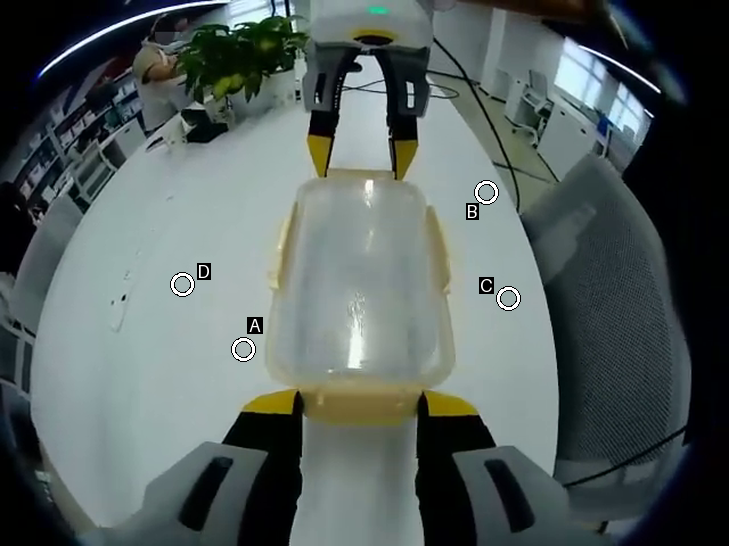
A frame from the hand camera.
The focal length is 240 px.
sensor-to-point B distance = 32.8 cm
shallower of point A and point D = point A
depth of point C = 23.8 cm
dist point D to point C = 39.0 cm
